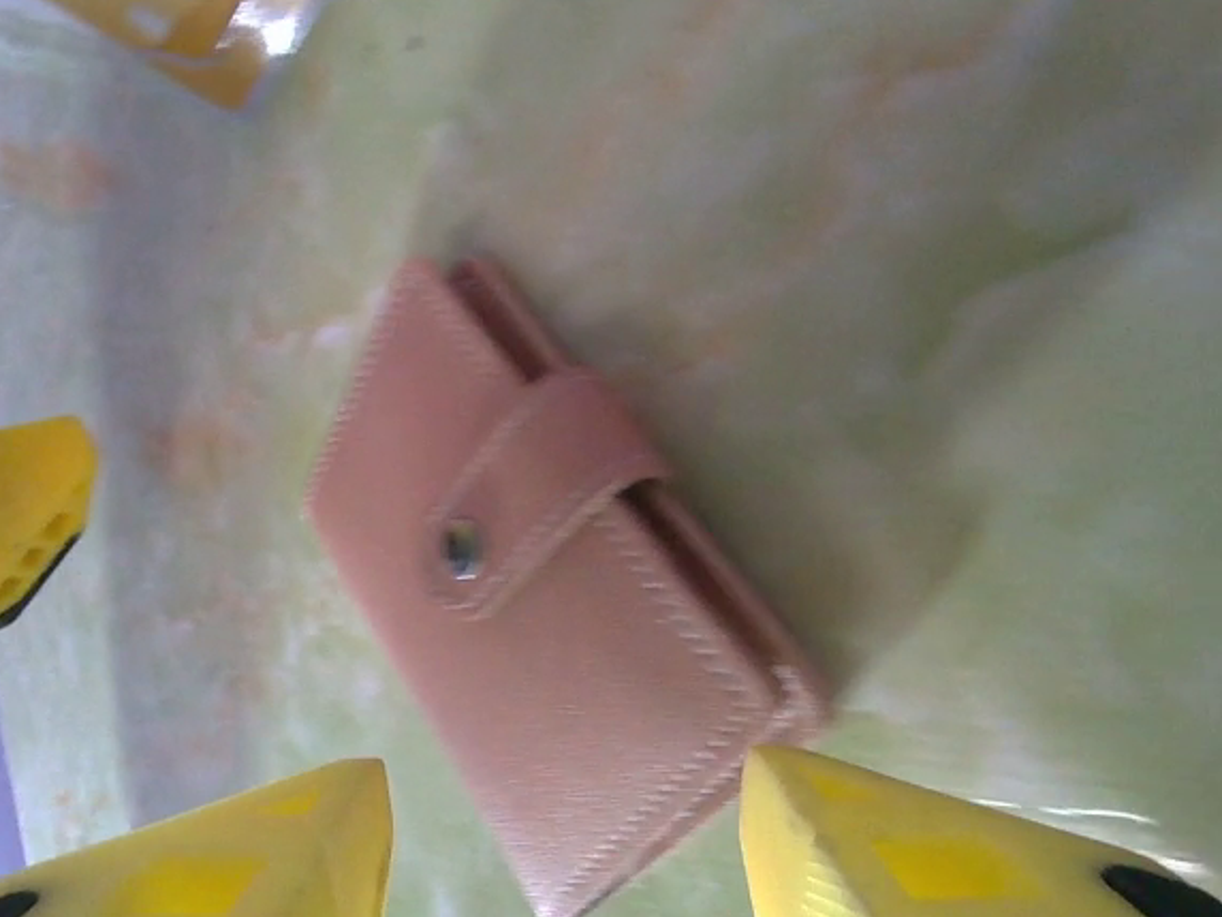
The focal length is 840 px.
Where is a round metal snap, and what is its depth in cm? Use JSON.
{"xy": [464, 550], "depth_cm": 14.2}
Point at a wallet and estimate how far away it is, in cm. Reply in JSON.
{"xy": [592, 661], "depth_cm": 12.8}
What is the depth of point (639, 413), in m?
0.14
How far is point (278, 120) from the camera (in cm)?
21.1
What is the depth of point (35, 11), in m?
0.34
